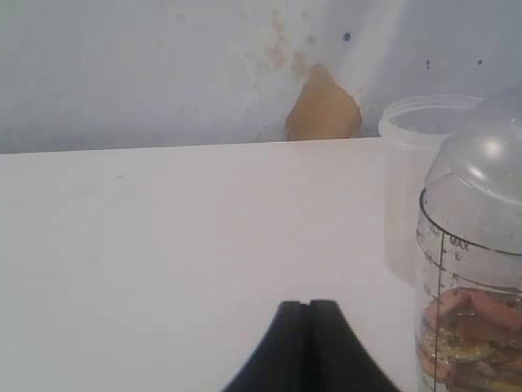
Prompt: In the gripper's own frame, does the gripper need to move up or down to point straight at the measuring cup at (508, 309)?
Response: For pointing at the measuring cup at (508, 309), the required vertical shift in the gripper frame is down.

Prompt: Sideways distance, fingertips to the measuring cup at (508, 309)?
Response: Measured sideways from the fingers, the position of the measuring cup at (508, 309) is 3.8 inches to the right.

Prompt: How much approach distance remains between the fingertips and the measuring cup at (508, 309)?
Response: The gripper's remaining advance to be level with the measuring cup at (508, 309) is 4.1 inches.

